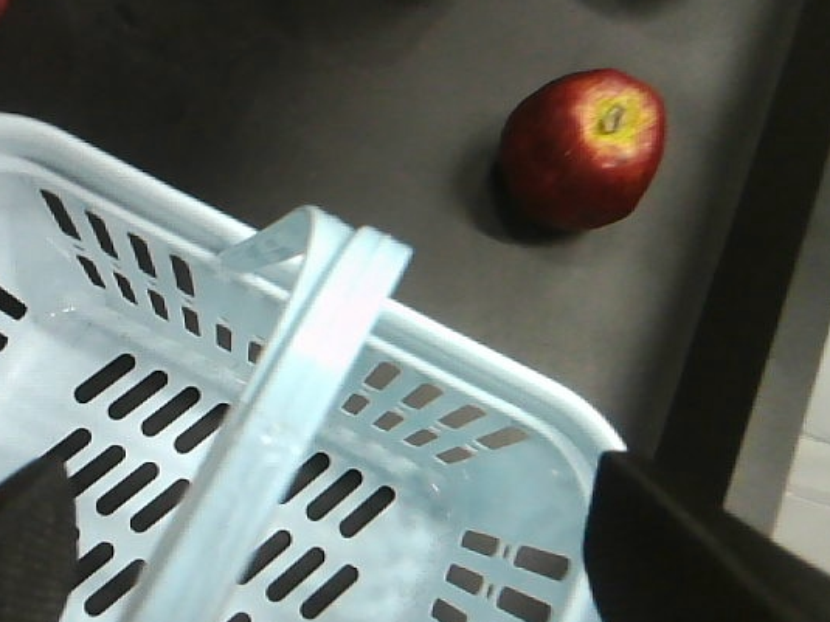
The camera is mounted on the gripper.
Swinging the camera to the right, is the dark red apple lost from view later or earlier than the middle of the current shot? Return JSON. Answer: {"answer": "later"}
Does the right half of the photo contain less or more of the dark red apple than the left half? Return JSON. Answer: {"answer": "more"}
